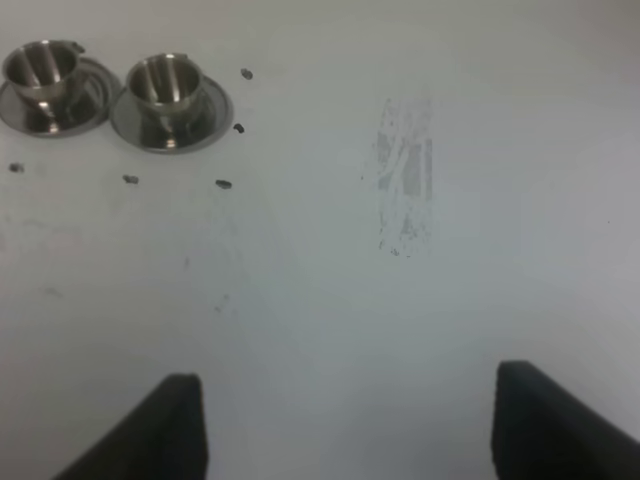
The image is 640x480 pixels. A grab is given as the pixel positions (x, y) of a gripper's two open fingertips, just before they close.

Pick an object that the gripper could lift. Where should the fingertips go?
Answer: [[115, 91], [201, 132]]

